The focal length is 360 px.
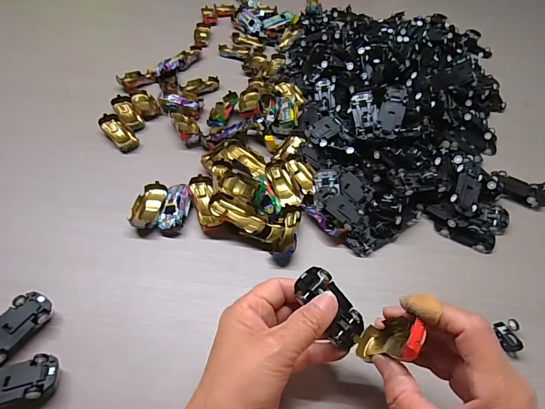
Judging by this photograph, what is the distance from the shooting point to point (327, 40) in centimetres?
62.4

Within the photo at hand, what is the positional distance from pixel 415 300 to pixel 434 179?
0.224 m

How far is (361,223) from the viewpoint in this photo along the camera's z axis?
0.382 meters

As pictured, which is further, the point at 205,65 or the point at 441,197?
the point at 205,65

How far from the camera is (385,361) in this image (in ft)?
0.746

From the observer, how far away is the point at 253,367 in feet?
0.691

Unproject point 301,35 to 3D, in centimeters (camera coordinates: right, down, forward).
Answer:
(5.5, -31.3, 66.2)

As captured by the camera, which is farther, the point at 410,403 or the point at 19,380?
the point at 19,380

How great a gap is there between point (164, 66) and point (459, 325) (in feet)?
1.822

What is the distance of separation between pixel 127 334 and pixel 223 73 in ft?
1.413

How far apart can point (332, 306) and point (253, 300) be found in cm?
5.7

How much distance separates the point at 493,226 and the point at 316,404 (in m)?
0.280

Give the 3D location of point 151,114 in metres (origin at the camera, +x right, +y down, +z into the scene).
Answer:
(-0.171, -0.128, 0.517)

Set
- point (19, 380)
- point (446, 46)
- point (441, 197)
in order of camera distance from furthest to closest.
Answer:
point (446, 46)
point (441, 197)
point (19, 380)

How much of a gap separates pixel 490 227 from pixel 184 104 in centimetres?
42.3

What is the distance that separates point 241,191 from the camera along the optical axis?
0.408m

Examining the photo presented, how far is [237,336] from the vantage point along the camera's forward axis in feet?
0.769

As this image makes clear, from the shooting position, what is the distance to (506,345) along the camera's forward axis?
0.309 m

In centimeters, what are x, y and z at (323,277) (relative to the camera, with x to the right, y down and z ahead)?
(4.0, 5.6, 27.5)

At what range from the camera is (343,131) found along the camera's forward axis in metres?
0.470

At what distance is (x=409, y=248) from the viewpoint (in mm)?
382

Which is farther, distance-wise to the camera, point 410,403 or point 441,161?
point 441,161

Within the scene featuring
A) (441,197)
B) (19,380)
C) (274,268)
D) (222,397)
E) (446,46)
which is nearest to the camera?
(222,397)
